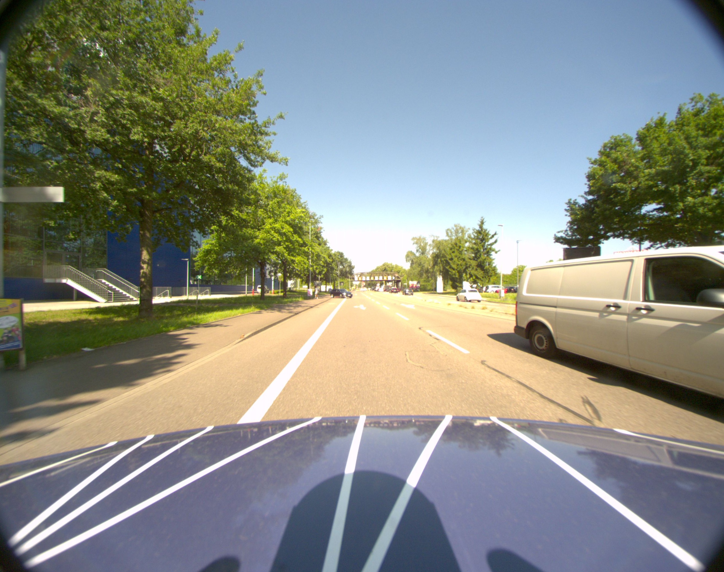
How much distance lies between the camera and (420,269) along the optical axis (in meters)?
76.8

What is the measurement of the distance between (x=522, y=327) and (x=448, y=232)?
57.9m

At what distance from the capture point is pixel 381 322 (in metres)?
11.8

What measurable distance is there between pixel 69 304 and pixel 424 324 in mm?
25704

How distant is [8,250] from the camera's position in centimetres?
2478

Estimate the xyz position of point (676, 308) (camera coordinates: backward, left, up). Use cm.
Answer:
(-309, -380, -24)

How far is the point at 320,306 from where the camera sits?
22104 millimetres

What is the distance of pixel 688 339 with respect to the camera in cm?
290

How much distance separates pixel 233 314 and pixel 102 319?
6.41 metres

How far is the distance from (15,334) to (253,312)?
10547 mm

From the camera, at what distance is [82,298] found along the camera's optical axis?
22159 mm

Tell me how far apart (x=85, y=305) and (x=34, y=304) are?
3.49m

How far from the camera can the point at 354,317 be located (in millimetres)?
14188

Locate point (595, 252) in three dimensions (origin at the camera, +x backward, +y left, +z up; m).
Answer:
(-19.51, -17.79, 2.79)

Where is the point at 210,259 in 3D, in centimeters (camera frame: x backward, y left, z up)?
(-2361, 1419, 272)

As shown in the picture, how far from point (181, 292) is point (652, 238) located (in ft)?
158

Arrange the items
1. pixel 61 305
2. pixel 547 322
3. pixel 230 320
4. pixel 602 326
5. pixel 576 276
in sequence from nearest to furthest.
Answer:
1. pixel 602 326
2. pixel 576 276
3. pixel 547 322
4. pixel 230 320
5. pixel 61 305

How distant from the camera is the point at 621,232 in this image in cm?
1962

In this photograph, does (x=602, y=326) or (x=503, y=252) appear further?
(x=503, y=252)

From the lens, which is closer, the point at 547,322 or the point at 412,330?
the point at 547,322

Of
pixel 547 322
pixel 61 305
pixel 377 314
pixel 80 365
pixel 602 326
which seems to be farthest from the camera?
pixel 61 305

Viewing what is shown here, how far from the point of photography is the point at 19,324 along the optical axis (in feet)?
14.6
